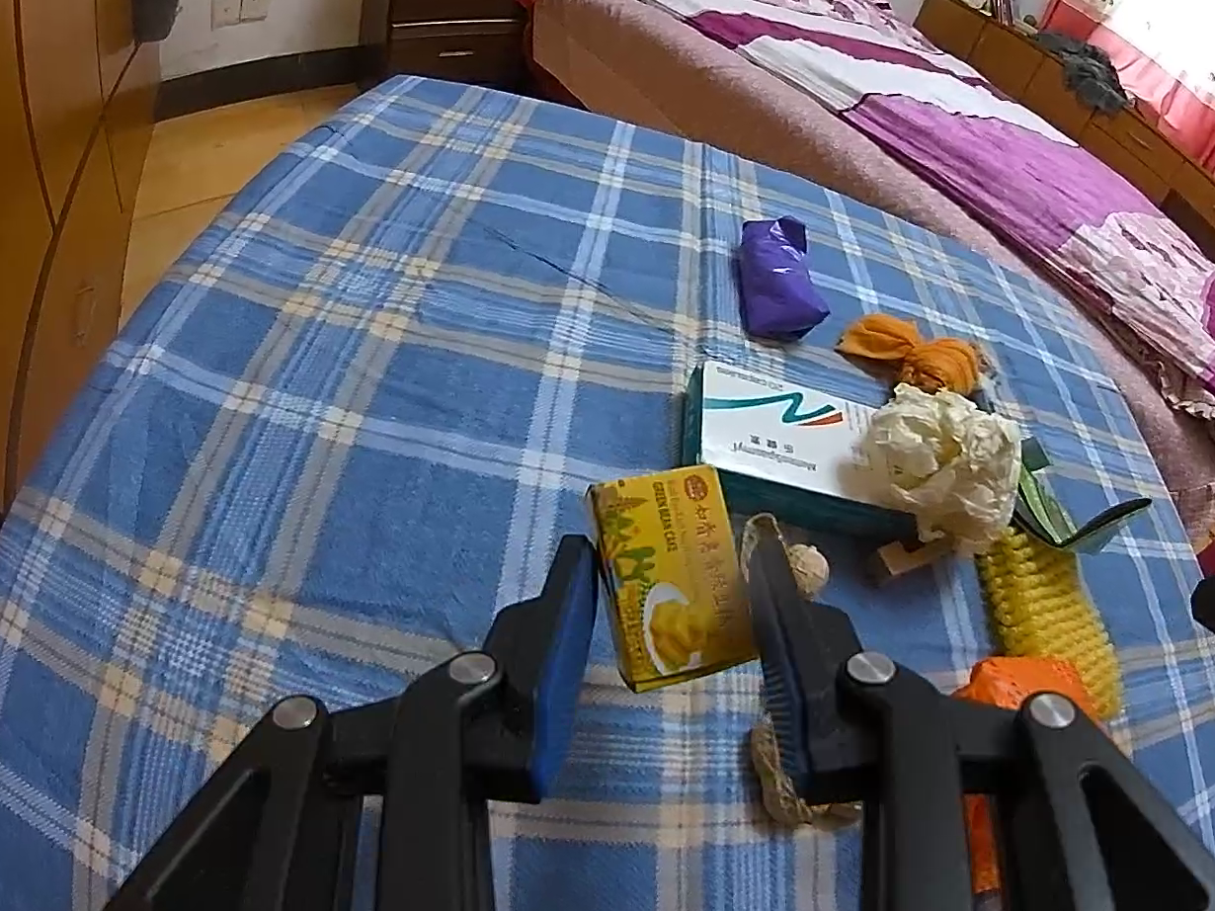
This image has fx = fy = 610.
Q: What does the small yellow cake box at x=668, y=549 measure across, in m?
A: 0.026 m
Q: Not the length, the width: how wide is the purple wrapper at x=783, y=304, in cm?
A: 3.3 cm
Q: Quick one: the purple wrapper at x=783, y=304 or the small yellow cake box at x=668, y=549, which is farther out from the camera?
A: The purple wrapper
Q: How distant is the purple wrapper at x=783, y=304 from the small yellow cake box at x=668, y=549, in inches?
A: 6.7 in
